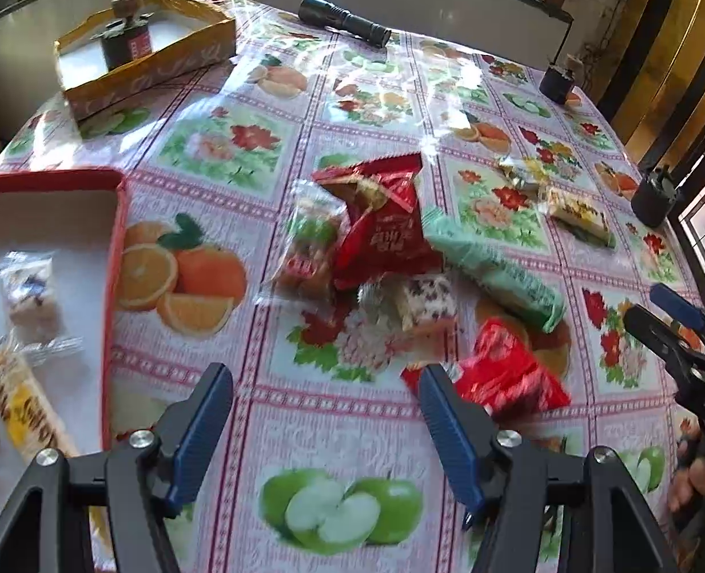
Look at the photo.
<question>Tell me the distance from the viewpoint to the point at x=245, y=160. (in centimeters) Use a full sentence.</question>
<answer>The camera's distance to the point at x=245, y=160 comes out to 25.4 cm.</answer>
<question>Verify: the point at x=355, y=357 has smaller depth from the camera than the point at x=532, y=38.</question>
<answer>yes</answer>
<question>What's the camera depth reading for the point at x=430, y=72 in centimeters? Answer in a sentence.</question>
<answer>The range from the camera to the point at x=430, y=72 is 42.8 cm.</answer>
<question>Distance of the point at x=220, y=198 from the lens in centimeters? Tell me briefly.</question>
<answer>The point at x=220, y=198 is at a depth of 23.1 cm.</answer>
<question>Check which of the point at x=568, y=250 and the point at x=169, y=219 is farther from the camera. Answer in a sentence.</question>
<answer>Comparing how far the point at x=568, y=250 and the point at x=169, y=219 are from the camera, the farther is the point at x=568, y=250.</answer>
